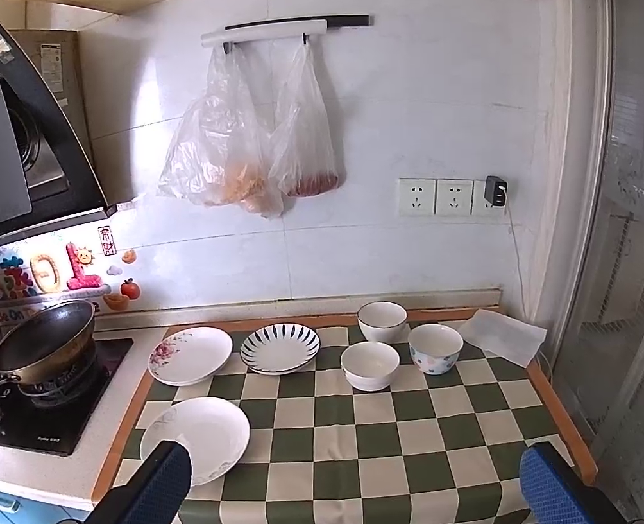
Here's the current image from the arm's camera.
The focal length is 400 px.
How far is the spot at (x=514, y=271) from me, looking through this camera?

96.2cm

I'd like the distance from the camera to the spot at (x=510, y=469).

52.6cm

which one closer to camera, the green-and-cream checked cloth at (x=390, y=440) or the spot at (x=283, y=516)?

the spot at (x=283, y=516)

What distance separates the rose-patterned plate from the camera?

89.6cm

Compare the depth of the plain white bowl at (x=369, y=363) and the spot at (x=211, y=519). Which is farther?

the plain white bowl at (x=369, y=363)

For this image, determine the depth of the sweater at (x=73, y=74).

No sweater in view, so I can't say.

